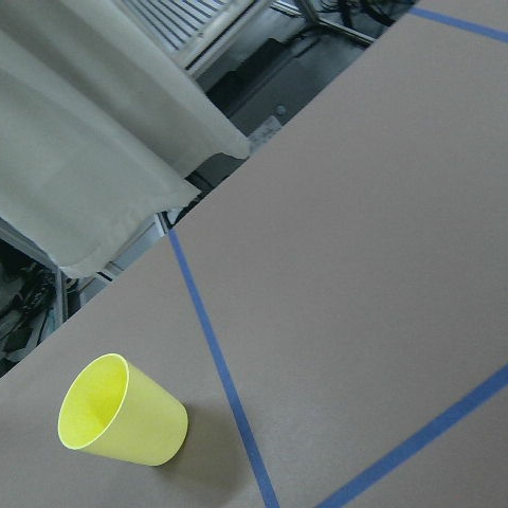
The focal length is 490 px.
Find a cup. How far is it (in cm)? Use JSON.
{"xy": [119, 415], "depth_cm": 37.6}
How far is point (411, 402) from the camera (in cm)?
34.4
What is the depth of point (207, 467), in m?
0.416
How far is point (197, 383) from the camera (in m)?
0.470
